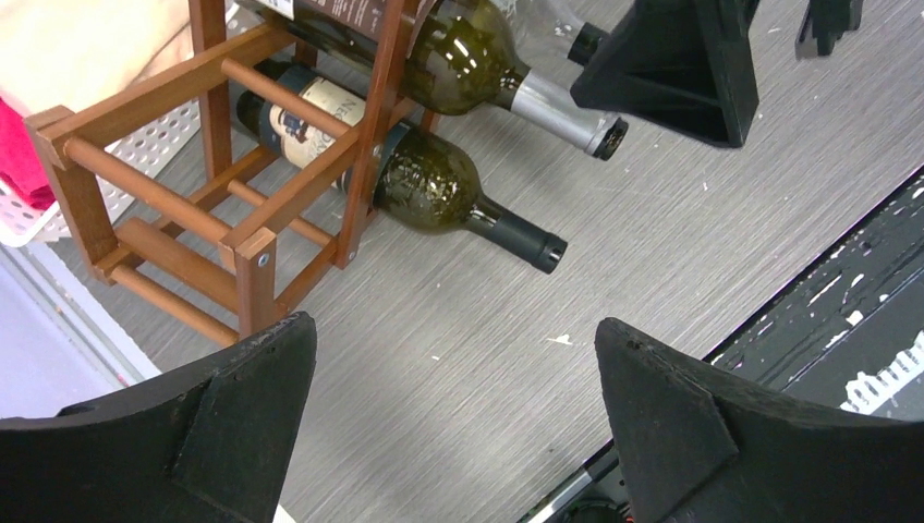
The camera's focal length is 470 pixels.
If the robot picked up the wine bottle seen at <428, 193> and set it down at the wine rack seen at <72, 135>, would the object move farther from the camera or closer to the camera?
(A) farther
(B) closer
B
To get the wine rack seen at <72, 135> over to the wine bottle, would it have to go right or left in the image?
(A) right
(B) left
A
